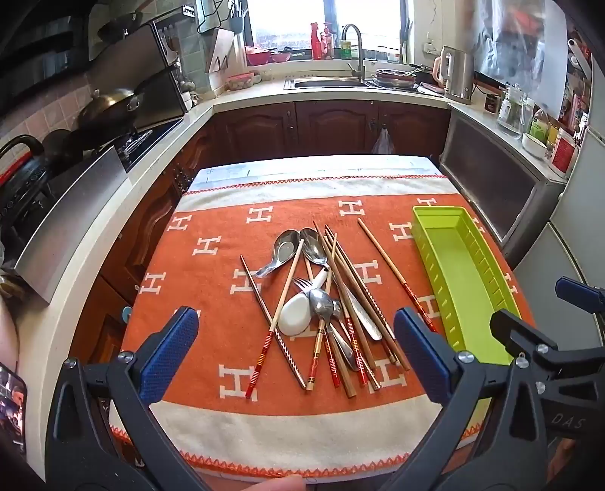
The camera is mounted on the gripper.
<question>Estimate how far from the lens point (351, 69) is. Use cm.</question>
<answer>Estimated at 107.3 cm.</answer>
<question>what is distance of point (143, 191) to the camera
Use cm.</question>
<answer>Its depth is about 43.2 cm.</answer>
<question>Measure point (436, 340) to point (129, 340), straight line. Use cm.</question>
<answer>Around 38.3 cm, point to point.</answer>
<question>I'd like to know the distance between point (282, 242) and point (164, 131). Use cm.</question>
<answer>I get 61.8 cm.</answer>
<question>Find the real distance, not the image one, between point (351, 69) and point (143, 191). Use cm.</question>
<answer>That's roughly 127.2 cm.</answer>
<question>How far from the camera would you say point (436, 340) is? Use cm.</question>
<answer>It's 7.6 cm away.</answer>
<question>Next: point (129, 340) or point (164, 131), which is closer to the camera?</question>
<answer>It looks like point (129, 340) is nearer.</answer>
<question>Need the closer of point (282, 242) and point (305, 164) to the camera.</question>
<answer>The closer one is point (282, 242).</answer>
